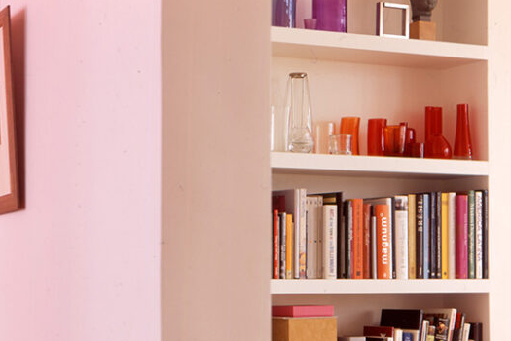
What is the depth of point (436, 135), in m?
3.72
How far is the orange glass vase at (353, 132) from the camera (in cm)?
363.8
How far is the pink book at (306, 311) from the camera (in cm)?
347.1
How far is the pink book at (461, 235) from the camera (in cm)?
367.2
